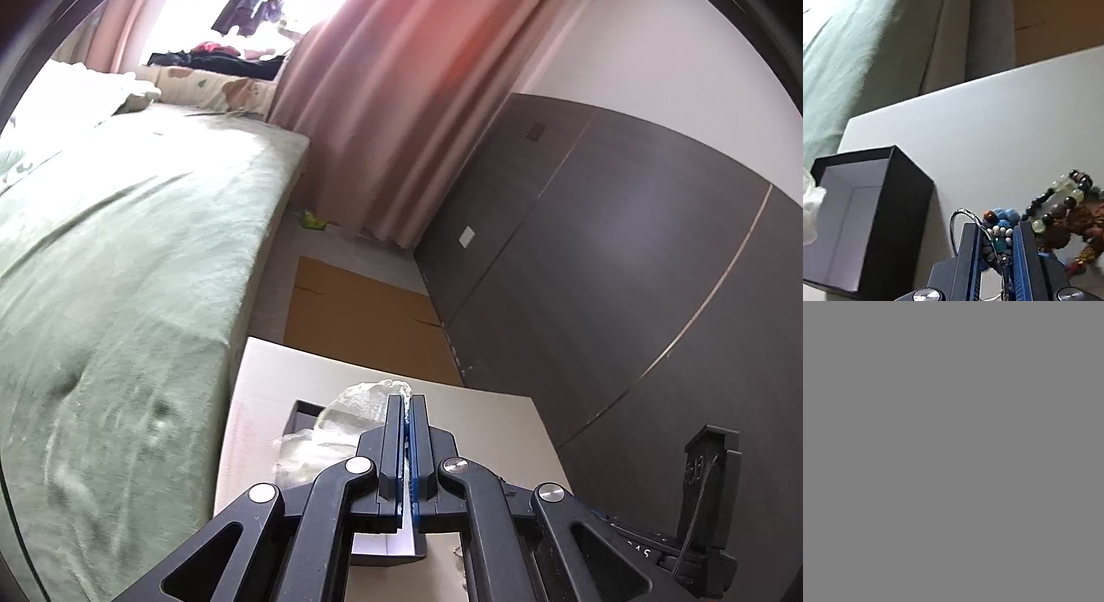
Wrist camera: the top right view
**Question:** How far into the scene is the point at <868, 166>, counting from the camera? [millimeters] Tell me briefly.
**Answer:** 286 millimetres from the camera.

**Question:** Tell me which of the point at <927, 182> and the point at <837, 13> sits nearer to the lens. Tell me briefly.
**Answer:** the point at <927, 182>

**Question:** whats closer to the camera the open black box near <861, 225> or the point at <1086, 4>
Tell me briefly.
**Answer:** Closer: the open black box near <861, 225>

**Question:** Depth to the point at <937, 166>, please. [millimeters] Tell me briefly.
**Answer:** 299 millimetres.

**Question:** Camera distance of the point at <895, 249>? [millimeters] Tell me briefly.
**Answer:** It's about 233 millimetres away.

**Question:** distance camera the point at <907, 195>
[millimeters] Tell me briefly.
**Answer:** 257 millimetres.

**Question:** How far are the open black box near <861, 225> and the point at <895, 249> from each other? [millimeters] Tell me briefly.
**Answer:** It's about 84 millimetres.

